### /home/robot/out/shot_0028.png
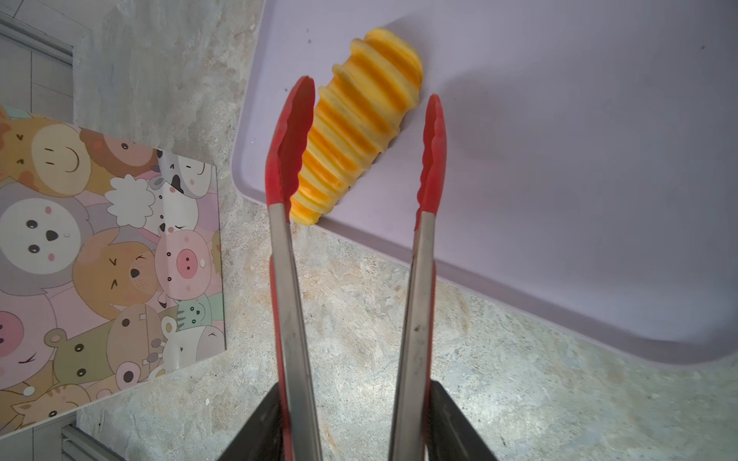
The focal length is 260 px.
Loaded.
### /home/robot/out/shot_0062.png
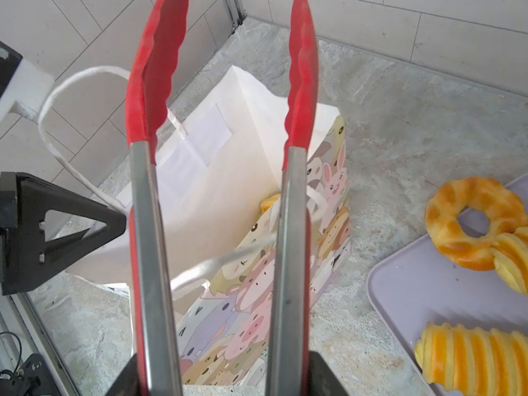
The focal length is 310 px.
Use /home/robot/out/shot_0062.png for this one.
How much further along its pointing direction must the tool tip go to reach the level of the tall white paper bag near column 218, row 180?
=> approx. 228 mm
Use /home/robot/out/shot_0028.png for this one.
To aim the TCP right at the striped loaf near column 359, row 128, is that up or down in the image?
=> up
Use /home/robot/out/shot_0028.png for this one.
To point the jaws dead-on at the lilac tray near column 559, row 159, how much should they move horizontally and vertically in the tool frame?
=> right: 127 mm, up: 62 mm
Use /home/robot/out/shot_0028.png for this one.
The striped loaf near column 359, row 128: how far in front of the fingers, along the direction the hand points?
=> approx. 136 mm
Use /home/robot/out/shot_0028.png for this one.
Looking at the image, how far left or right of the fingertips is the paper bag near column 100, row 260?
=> left: 205 mm
